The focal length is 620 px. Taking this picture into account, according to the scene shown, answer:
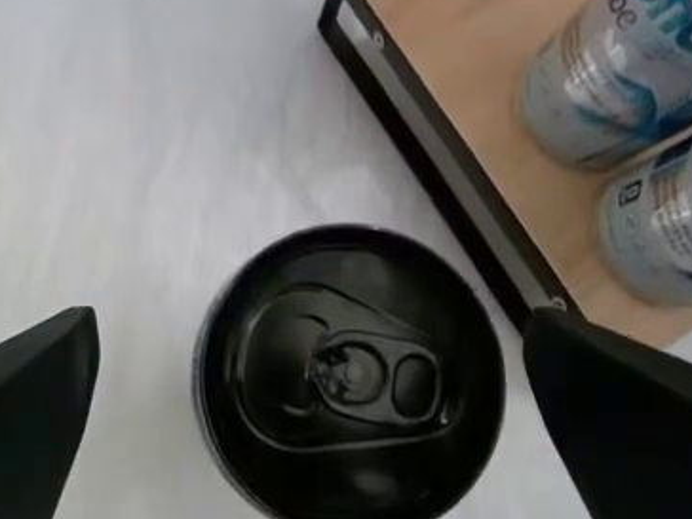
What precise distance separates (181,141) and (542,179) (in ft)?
0.51

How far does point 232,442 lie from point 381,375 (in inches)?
1.11

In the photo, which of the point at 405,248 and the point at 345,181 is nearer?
the point at 405,248

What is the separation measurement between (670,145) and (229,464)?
0.21 metres

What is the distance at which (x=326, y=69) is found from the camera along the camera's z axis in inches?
11.86

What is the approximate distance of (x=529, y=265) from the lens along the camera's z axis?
0.26 meters

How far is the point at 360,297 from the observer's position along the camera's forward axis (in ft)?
0.37

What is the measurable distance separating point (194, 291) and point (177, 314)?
0.040 feet

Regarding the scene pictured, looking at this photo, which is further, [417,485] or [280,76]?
[280,76]

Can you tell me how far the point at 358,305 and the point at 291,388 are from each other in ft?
0.06

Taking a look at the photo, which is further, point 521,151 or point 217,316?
point 521,151

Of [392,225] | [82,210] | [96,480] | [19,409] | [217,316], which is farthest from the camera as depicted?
[392,225]

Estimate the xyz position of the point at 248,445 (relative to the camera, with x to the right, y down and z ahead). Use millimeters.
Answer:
(-17, 32, 106)

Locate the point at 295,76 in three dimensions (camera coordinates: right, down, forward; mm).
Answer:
(-25, -89, 297)

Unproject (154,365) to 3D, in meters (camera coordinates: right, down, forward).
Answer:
(-0.080, 0.045, 0.252)

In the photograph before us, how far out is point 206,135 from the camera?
0.28 metres

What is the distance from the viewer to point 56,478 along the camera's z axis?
0.08 metres

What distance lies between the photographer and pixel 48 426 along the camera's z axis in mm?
80

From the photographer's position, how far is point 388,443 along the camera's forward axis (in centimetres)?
10.9

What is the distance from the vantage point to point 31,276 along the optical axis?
24.9cm

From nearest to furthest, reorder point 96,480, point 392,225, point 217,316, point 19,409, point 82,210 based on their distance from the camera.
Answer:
1. point 19,409
2. point 217,316
3. point 96,480
4. point 82,210
5. point 392,225

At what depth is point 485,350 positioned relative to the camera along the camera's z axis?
0.381ft

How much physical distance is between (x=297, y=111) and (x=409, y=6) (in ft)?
0.23
